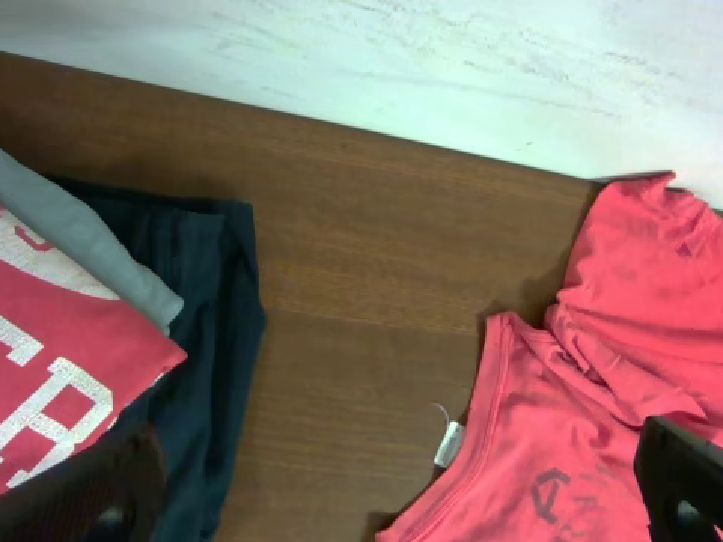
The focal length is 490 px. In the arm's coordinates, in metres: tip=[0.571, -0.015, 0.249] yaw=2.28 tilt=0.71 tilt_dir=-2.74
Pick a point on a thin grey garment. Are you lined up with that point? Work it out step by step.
Thin grey garment: pixel (48, 210)
Spot straight below the gripper: (310, 398)
Error right in the image: about -0.141 m
Error up in the image: about 0.095 m
Image right, in the arm's axes = (cos(yaw), sin(yaw)) = (cos(2.28), sin(2.28)) = (-0.651, 0.759)
Image up, in the arm's axes = (-sin(yaw), cos(yaw)) = (-0.759, -0.651)
Move = error right * image right + error up * image up = -0.141 * (-0.651, 0.759) + 0.095 * (-0.759, -0.651) = (0.020, -0.169) m
Goal = tip + move = (0.571, -0.015) + (0.020, -0.169) = (0.591, -0.184) m
Distance to move = sqrt(0.020^2 + (-0.169)^2) = 0.170 m
Lined up (within 0.02 m)? 0.170 >= 0.02, so no
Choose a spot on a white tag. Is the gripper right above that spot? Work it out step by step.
White tag: pixel (451, 444)
Spot straight below the gripper: (310, 398)
Error right in the image: about 0.101 m
Error up in the image: about -0.033 m
Image right, in the arm's axes = (cos(yaw), sin(yaw)) = (cos(2.28), sin(2.28)) = (-0.651, 0.759)
Image up, in the arm's axes = (-sin(yaw), cos(yaw)) = (-0.759, -0.651)
Move = error right * image right + error up * image up = 0.101 * (-0.651, 0.759) + (-0.033) * (-0.759, -0.651) = (-0.041, 0.098) m
Goal = tip + move = (0.571, -0.015) + (-0.041, 0.098) = (0.530, 0.083) m
Distance to move = sqrt((-0.041)^2 + 0.098^2) = 0.106 m
Lined up (within 0.02 m)? 0.106 >= 0.02, so no
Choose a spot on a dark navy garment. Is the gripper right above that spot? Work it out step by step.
Dark navy garment: pixel (186, 238)
Spot straight below the gripper: (310, 398)
Error right in the image: about -0.080 m
Error up in the image: about 0.092 m
Image right, in the arm's axes = (cos(yaw), sin(yaw)) = (cos(2.28), sin(2.28)) = (-0.651, 0.759)
Image up, in the arm's axes = (-sin(yaw), cos(yaw)) = (-0.759, -0.651)
Move = error right * image right + error up * image up = -0.080 * (-0.651, 0.759) + 0.092 * (-0.759, -0.651) = (-0.018, -0.121) m
Goal = tip + move = (0.571, -0.015) + (-0.018, -0.121) = (0.553, -0.136) m
Distance to move = sqrt((-0.018)^2 + (-0.121)^2) = 0.122 m
Lined up (within 0.02 m)? 0.122 >= 0.02, so no
